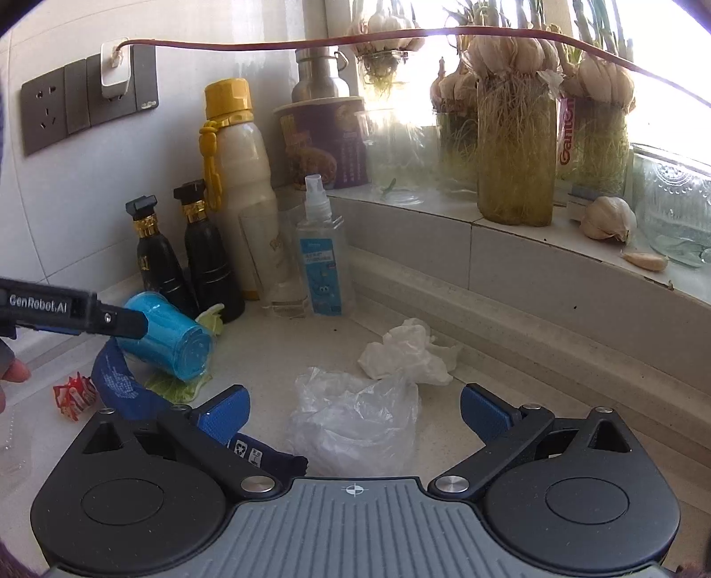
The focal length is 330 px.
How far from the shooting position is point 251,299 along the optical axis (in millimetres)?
366

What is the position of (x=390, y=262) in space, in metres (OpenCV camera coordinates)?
(0.027, -0.040, 0.287)

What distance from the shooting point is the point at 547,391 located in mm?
196

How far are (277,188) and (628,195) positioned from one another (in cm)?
36.4

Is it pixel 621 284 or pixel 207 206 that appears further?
pixel 207 206

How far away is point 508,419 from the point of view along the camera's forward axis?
0.290ft

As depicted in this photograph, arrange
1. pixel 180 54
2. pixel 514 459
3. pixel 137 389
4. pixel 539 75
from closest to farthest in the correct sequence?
1. pixel 514 459
2. pixel 539 75
3. pixel 137 389
4. pixel 180 54

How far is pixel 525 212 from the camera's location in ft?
0.652

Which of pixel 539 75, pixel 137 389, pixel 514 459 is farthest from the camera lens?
pixel 137 389

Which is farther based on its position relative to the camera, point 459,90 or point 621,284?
point 459,90

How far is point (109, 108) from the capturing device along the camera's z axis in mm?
230

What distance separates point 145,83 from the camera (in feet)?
0.794

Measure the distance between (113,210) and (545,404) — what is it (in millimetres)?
446

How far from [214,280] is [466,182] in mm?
255

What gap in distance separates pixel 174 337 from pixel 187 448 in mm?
196

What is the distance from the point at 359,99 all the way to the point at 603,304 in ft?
0.963

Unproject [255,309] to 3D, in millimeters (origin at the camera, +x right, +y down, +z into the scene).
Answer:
(-114, 0, 356)

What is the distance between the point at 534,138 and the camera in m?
0.171

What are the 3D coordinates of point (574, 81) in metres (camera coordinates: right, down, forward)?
(0.144, -0.152, 0.147)

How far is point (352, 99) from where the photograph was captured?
0.294m

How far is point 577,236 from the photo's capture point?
18.1 centimetres

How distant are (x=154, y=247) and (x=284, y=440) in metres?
0.229

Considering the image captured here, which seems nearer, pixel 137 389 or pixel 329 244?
pixel 137 389
